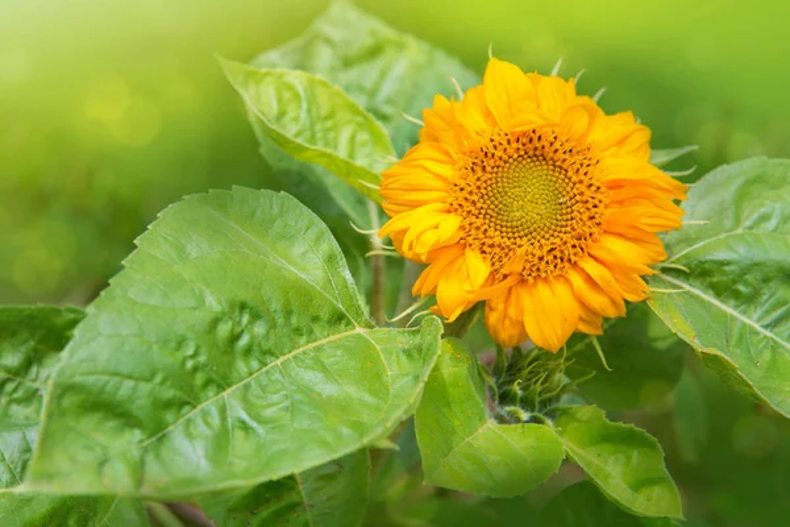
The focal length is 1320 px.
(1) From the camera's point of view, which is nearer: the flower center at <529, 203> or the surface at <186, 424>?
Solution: surface at <186, 424>
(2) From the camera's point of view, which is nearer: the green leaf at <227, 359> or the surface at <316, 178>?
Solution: green leaf at <227, 359>
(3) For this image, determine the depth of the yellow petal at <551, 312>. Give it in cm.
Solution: 55.5
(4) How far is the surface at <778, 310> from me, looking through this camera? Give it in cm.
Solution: 59.6
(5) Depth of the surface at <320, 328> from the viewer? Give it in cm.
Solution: 55.2
